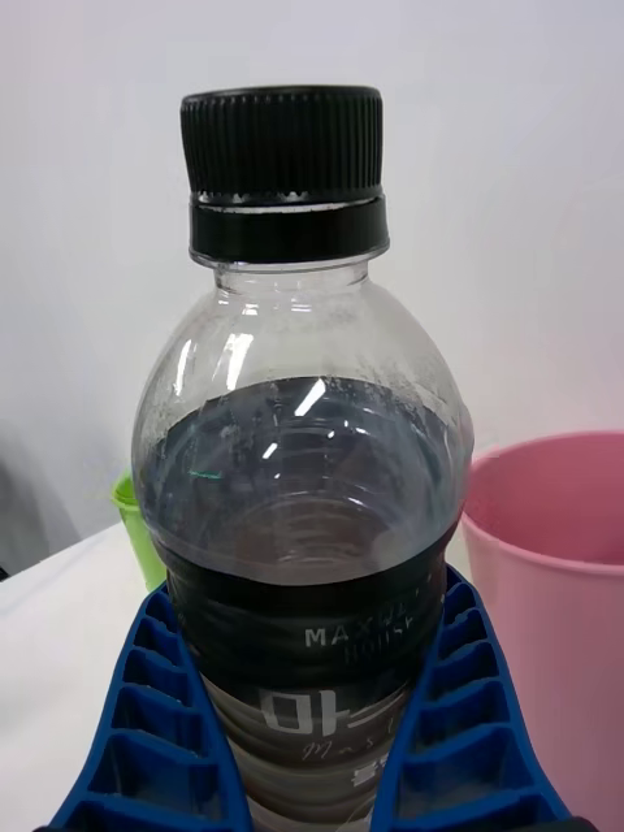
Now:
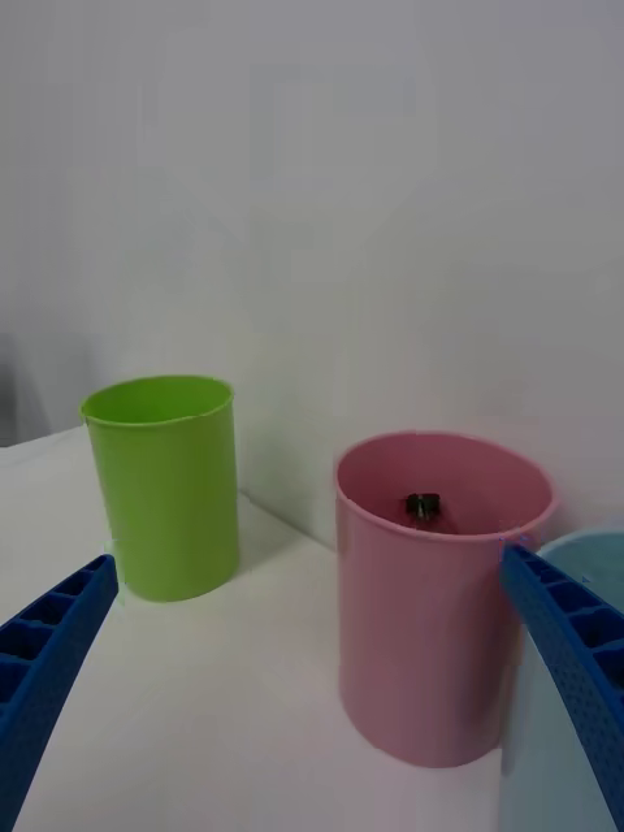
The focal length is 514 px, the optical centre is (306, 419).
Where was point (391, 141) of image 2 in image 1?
[419, 109]
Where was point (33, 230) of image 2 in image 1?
[29, 330]
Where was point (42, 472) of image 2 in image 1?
[77, 583]
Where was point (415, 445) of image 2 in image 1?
[533, 456]
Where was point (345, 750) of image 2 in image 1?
out of view
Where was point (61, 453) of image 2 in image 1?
[95, 557]
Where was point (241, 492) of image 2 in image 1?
hidden
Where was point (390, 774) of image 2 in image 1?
out of view
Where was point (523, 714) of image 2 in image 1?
out of view
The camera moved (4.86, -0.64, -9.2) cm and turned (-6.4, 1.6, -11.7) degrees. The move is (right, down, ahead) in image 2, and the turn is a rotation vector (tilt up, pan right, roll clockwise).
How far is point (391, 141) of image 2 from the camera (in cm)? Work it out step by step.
Match in image 1: (419, 109)
Lens distortion: small
Corrected for the turn = (419, 109) rotated by (6.4, -1.6, 11.7) degrees = (483, 59)
Disparity in x = 483 − 391 = 92 px
Pixels from centre = 483 − 306 = 177 px
Depth = (focal length × move right − pixels from centre × move ahead) ÷ disparity = (514 × 4.86 − 177 × (-9.2)) ÷ 92 = (2498.04 − (-1628.4)) ÷ 92 = 4126.44 ÷ 92 = 44.9 cm
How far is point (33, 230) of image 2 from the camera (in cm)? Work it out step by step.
Match in image 1: (29, 330)
Lens distortion: small
Corrected for the turn = (29, 330) rotated by (6.4, -1.6, 11.7) degrees = (32, 209)
Disparity in y = 209 − 230 = -21 px
Pixels from centre = 209 − 419 = -210 px
Depth = (focal length × move down − pixels from centre × move ahead) ÷ disparity = (514 × (-0.64) − (-210) × (-9.2)) ÷ (-21) = (-328.96 − 1932) ÷ (-21) = -2260.96 ÷ (-21) = 107.7 cm
